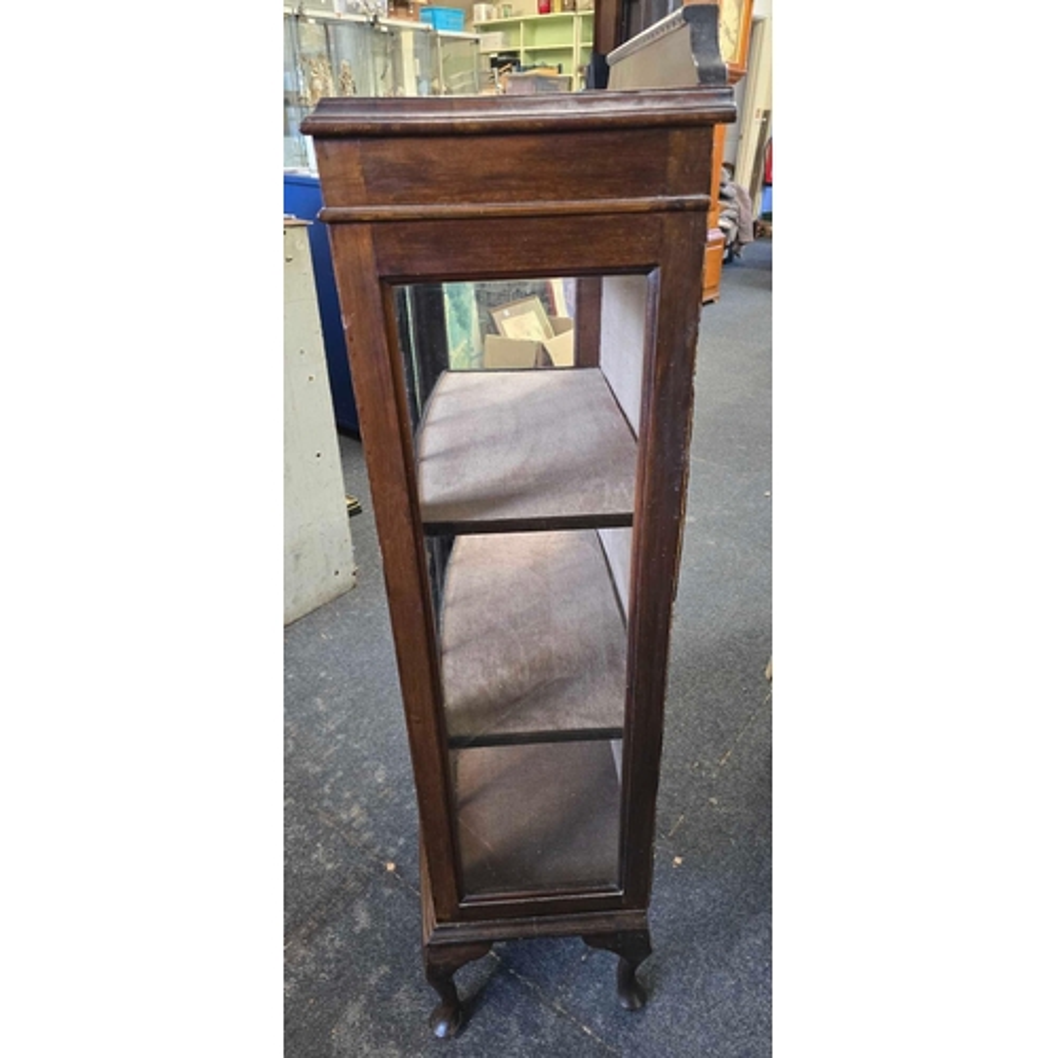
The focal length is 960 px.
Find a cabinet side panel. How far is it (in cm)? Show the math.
Location: (661, 532)
Edges: (635, 906), (680, 221)
Size in the image = √((680 − 635)² + (906 − 221)²) = 686 px
Physical size ≈ 80.6 cm
Depth = focal length × physical size ÷ size in the image = 960 × 80.6 ÷ 686 = 112.8 cm
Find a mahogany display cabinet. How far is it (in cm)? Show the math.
Location: (523, 479)
Edges: (455, 1029), (515, 98)
Size in the image = √((515 − 455)² + (1029 − 98)²) = 933 px
Physical size ≈ 123.1 cm
Depth = focal length × physical size ÷ size in the image = 960 × 123.1 ÷ 933 = 126.7 cm
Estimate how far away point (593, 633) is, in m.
1.429
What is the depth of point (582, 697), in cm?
133.8
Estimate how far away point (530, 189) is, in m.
0.982
